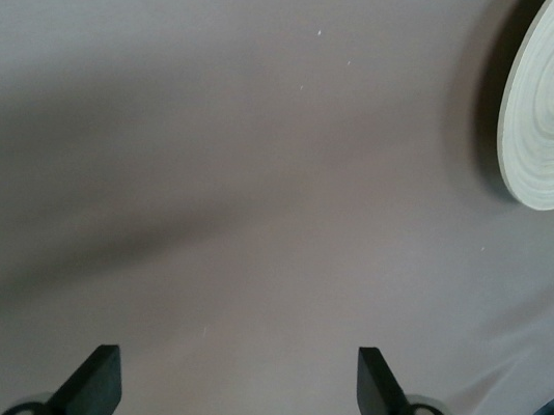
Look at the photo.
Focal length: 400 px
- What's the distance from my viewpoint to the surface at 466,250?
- around 520 millimeters
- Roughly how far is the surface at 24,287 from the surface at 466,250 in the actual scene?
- around 485 millimeters
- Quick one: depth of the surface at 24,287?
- around 279 millimeters
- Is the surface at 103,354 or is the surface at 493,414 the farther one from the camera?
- the surface at 493,414
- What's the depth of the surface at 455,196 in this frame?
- around 470 millimeters
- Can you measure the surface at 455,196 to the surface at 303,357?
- around 253 millimeters
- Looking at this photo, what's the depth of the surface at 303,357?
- around 446 millimeters
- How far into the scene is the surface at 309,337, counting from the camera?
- around 439 millimeters
